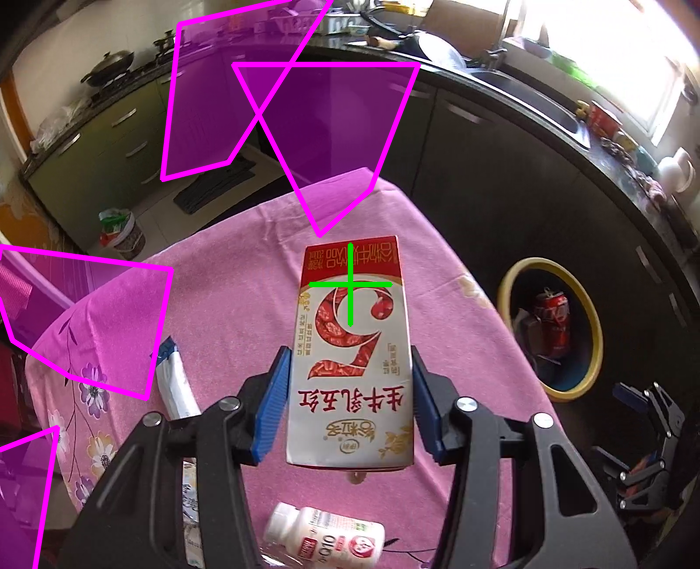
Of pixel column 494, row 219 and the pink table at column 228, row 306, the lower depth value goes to the pink table at column 228, row 306.
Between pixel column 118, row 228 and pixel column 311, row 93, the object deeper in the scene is pixel column 118, row 228.
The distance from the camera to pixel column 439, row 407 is 3 inches.
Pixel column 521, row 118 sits 17 inches from the camera.
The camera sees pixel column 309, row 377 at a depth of 4 inches.
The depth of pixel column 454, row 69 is 21 inches.
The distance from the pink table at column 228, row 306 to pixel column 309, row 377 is 7 inches.
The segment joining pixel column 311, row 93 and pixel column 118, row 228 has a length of 45 inches.
